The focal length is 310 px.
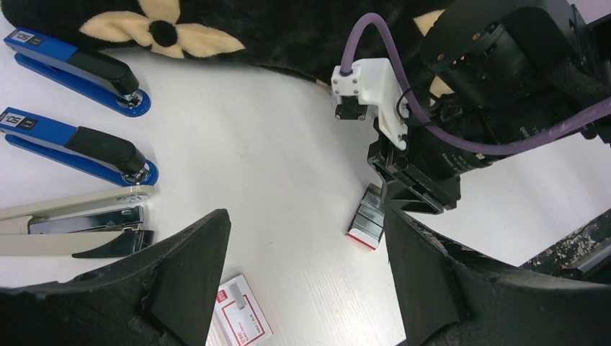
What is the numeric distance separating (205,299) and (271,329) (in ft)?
0.777

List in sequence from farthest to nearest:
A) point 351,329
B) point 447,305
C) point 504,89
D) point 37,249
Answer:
point 351,329 > point 37,249 > point 504,89 > point 447,305

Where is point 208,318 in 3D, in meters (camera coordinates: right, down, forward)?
(-0.039, 0.055, 0.118)

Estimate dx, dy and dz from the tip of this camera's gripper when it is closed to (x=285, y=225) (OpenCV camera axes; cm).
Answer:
(-2.7, 4.1, 21.0)

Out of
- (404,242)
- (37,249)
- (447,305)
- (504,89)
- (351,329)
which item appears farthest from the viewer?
(351,329)

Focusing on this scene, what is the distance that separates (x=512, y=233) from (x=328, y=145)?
0.934 feet

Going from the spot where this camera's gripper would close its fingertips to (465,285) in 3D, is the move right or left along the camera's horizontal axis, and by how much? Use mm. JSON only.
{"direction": "right", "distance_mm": 38}

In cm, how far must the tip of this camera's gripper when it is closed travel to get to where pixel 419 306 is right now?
6.6

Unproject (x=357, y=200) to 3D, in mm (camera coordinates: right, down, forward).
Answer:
(59, 33, 392)

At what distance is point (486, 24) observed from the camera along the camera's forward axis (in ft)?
0.537

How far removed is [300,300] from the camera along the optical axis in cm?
33.6

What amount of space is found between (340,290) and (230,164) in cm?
19.3

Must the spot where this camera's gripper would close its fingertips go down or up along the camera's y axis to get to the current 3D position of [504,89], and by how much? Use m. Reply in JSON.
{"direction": "up", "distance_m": 0.069}

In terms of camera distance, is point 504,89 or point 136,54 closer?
point 504,89

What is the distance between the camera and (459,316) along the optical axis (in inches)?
2.97

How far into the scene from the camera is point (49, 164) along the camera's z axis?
324mm

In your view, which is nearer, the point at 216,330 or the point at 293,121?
the point at 216,330

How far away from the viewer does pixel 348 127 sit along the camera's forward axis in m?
0.427

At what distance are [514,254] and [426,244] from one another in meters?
0.412

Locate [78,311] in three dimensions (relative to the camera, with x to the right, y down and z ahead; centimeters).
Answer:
(-3.8, 2.3, 5.1)

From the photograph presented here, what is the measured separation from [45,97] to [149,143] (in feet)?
0.410

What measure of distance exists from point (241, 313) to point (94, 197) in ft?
0.592

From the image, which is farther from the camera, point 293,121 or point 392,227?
point 293,121

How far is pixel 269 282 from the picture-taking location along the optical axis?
1.097 ft

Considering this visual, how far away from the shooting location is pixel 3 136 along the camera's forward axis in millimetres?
323

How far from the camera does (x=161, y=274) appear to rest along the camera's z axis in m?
0.079

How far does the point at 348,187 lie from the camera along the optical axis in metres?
0.395
